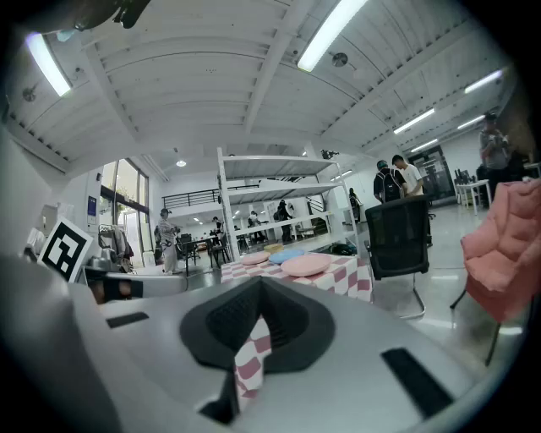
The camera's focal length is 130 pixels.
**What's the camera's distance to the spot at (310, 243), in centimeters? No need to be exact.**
About 180 centimeters

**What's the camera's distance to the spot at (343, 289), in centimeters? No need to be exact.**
About 45 centimeters

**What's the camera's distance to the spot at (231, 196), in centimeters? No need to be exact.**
About 147 centimeters

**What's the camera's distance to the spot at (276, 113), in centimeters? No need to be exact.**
About 194 centimeters

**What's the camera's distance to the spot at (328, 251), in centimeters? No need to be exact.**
About 212 centimeters

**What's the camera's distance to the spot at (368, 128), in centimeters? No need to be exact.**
About 242 centimeters

